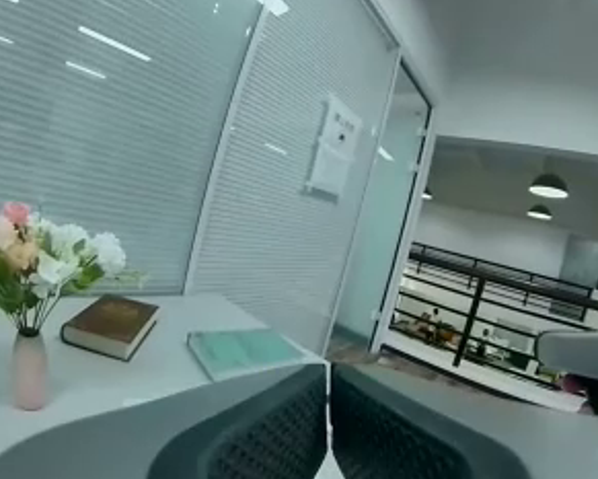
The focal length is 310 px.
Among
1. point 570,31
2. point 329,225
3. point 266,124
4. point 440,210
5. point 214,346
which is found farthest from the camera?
point 440,210

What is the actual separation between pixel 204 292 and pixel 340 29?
1413 mm

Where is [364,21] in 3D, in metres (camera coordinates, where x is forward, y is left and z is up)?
(1.521, -0.362, 1.254)

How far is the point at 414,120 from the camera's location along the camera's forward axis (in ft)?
8.005

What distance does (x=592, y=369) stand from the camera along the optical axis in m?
0.135

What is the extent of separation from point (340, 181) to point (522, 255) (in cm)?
440.0

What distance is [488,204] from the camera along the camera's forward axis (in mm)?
4344

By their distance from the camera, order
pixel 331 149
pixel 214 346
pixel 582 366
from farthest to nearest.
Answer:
1. pixel 331 149
2. pixel 214 346
3. pixel 582 366

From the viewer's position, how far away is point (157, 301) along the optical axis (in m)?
0.996

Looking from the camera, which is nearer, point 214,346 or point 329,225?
point 214,346

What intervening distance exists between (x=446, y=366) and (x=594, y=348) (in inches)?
119.87

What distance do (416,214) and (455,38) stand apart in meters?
1.911

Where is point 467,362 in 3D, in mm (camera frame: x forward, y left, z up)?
(2752, -1640, -1255)

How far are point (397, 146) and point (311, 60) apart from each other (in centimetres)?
122.8

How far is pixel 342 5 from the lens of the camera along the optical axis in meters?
1.342

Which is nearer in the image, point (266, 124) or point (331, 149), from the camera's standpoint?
point (266, 124)

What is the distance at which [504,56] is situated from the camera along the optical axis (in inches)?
92.46

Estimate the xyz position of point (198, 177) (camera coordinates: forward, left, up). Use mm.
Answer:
(1055, 353, 211)

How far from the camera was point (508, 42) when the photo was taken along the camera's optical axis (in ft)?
7.578

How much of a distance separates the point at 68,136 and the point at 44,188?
0.490 feet

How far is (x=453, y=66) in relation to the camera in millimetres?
2636

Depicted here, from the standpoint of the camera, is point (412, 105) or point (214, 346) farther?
point (412, 105)

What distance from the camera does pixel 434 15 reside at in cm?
213.5
